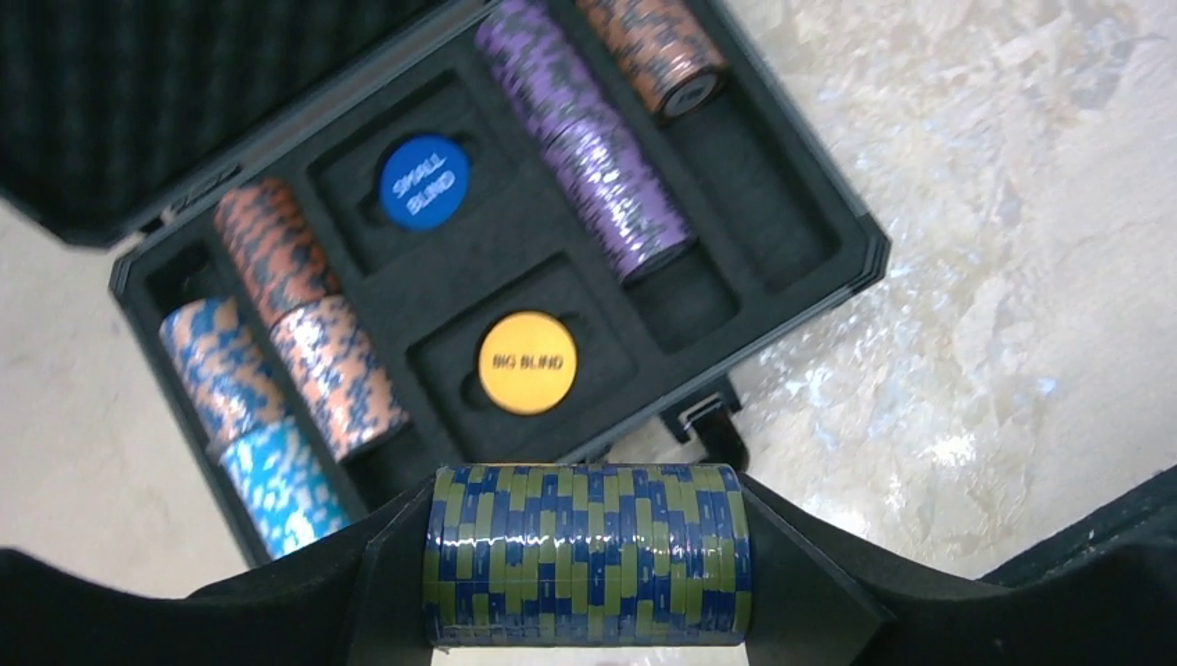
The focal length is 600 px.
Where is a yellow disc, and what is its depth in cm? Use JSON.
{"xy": [529, 347], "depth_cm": 29.2}
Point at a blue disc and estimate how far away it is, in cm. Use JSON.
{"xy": [426, 167], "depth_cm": 30.6}
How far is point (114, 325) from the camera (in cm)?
36.4
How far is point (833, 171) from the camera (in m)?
0.263
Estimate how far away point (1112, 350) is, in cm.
29.0
